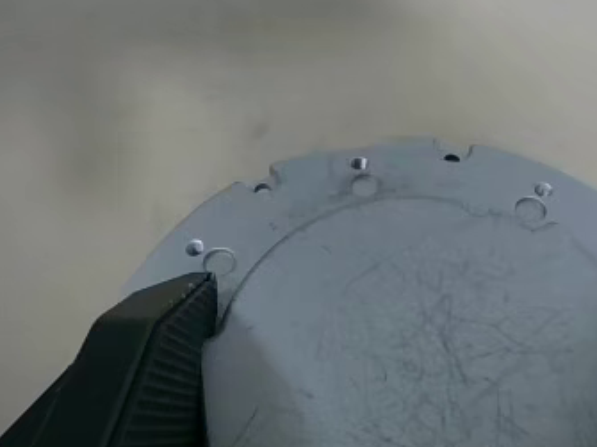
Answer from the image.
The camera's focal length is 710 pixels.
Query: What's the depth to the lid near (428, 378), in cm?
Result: That's 8.9 cm.
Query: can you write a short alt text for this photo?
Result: a round grey disc with small holes near its rim sits on a pale surface, with a dark ridged gripper finger at the lower left.
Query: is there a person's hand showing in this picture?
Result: no, no hand in view
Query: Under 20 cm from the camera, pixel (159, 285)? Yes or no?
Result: yes
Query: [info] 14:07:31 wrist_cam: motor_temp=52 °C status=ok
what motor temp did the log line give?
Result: the log gives a motor temp of 52 °c.
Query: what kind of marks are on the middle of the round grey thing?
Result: it's covered in lots of fine, criss-crossing scratches and scuffs.
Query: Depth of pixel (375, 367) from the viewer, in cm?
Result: It's 9.0 cm away.
